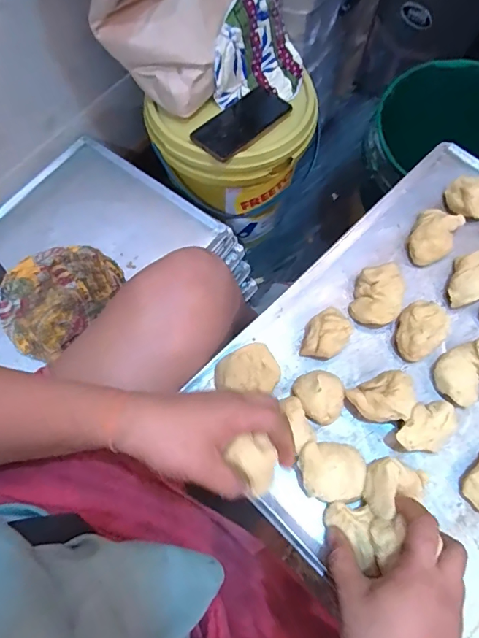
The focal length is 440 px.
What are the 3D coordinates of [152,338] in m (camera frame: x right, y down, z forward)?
(-0.081, 0.018, 0.412)

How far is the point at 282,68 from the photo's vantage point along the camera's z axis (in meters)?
0.756

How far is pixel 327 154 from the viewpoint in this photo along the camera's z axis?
1057 mm

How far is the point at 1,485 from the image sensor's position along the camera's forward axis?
1.170 feet

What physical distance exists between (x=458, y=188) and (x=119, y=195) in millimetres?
527

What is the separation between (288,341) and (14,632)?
1.059ft

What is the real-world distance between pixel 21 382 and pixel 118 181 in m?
0.527

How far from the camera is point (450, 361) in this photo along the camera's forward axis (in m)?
0.424

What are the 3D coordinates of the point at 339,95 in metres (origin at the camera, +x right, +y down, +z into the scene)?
(0.224, -0.503, 0.989)

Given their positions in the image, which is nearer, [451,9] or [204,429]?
[204,429]

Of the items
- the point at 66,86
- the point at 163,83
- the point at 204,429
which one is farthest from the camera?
the point at 66,86

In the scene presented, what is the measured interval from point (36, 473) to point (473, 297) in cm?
44.1

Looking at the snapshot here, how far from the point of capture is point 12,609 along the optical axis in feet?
0.665

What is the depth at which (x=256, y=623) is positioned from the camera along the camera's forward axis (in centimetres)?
45.9

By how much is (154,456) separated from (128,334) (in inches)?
5.64

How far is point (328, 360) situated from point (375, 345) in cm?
5.3

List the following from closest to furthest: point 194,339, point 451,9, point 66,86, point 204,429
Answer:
point 204,429
point 194,339
point 66,86
point 451,9

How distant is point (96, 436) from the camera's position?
0.998ft

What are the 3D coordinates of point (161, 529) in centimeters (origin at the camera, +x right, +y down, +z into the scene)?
(-7.3, 19.7, 41.1)

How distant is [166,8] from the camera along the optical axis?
0.614 meters

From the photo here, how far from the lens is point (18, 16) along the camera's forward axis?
0.614 meters

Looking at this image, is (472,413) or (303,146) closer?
(472,413)

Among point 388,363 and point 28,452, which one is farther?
point 388,363
